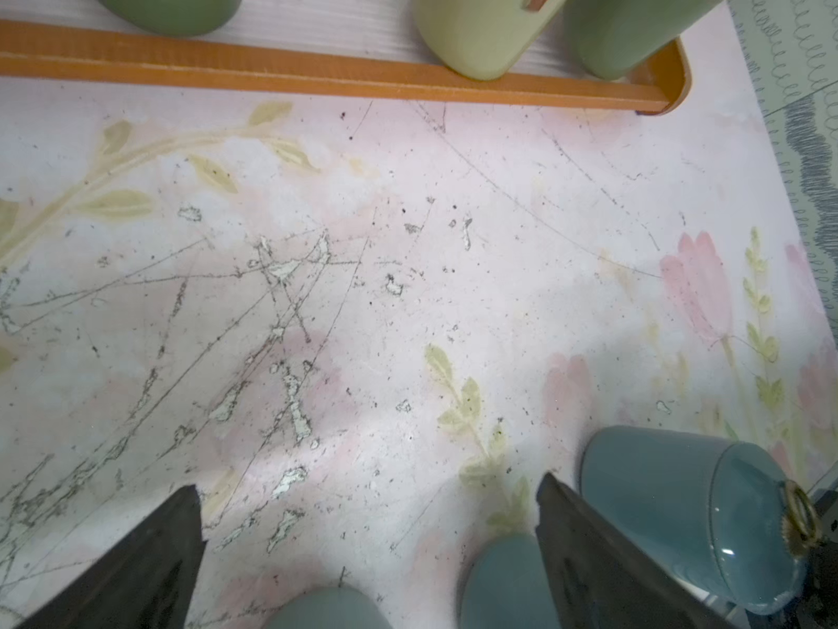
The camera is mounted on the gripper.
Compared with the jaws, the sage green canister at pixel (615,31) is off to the right.
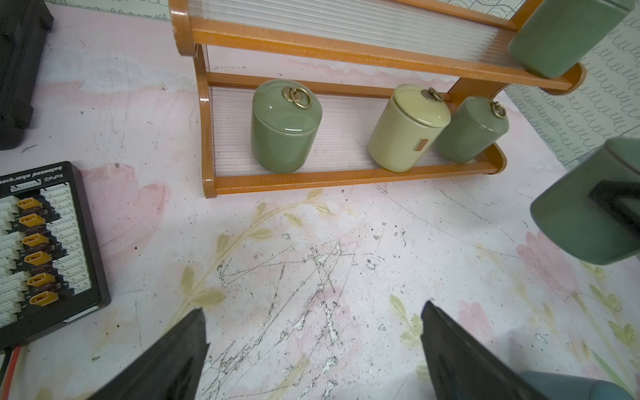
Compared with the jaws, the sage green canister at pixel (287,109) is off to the left.
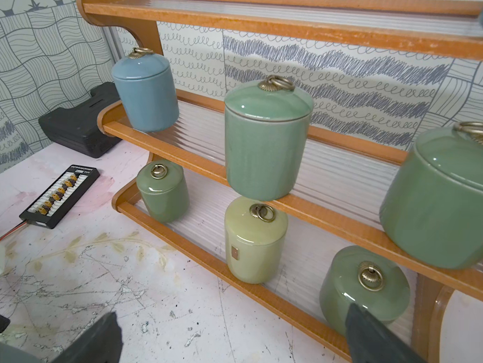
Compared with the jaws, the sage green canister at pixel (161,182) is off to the left.
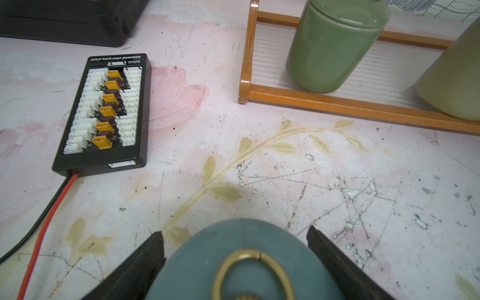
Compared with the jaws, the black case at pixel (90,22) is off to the left.
